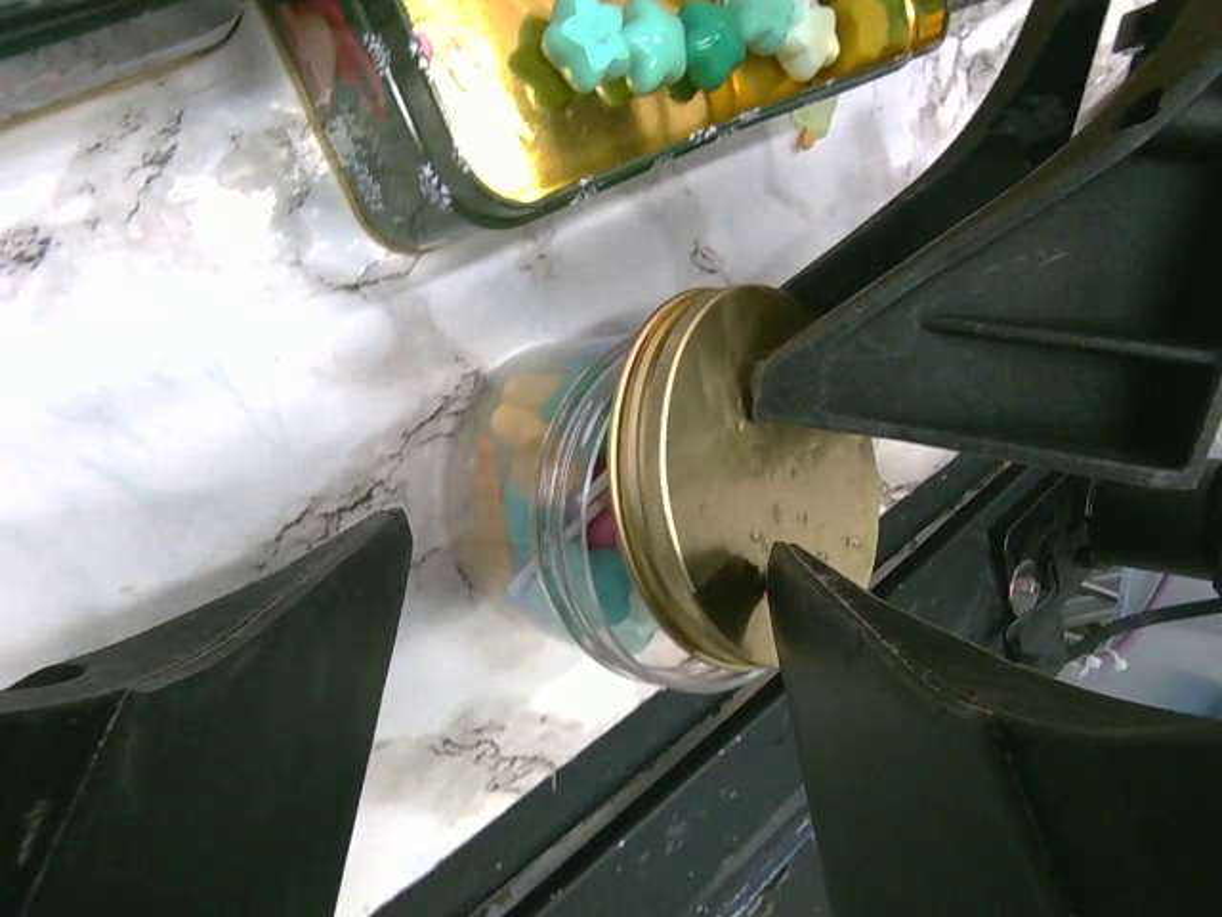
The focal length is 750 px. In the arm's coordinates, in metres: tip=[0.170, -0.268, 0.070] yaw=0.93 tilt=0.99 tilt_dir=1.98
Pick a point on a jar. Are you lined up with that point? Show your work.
Jar: at (631, 501)
Where the gripper would land if it went straight down: (571, 558)
Offset right in the image: about 0.003 m
Offset up in the image: about 0.012 m
Image right, in the arm's axes = (cos(yaw), sin(yaw)) = (cos(0.93), sin(0.93)) = (0.598, 0.802)
Image up, in the arm's axes = (-sin(yaw), cos(yaw)) = (-0.802, 0.598)
Move = offset right * image right + offset up * image up = 0.003 * (0.598, 0.802) + 0.012 * (-0.802, 0.598) = (-0.008, 0.010) m
Goal = tip + move = (0.170, -0.268) + (-0.008, 0.010) = (0.162, -0.258) m
Length of the move = sqrt((-0.008)^2 + 0.010^2) = 0.013 m
Lined up (within 0.02 m)? 0.013 < 0.02, so yes
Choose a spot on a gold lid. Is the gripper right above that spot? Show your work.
Gold lid: at (711, 486)
Where the gripper would land if it went straight down: (571, 558)
Offset right in the image: about 0.019 m
Offset up in the image: about 0.015 m
Image right, in the arm's axes = (cos(yaw), sin(yaw)) = (cos(0.93), sin(0.93)) = (0.598, 0.802)
Image up, in the arm's axes = (-sin(yaw), cos(yaw)) = (-0.802, 0.598)
Move = offset right * image right + offset up * image up = 0.019 * (0.598, 0.802) + 0.015 * (-0.802, 0.598) = (-0.001, 0.024) m
Goal = tip + move = (0.170, -0.268) + (-0.001, 0.024) = (0.169, -0.244) m
Length of the move = sqrt((-0.001)^2 + 0.024^2) = 0.024 m
Lined up (within 0.02 m)? 0.024 >= 0.02, so no
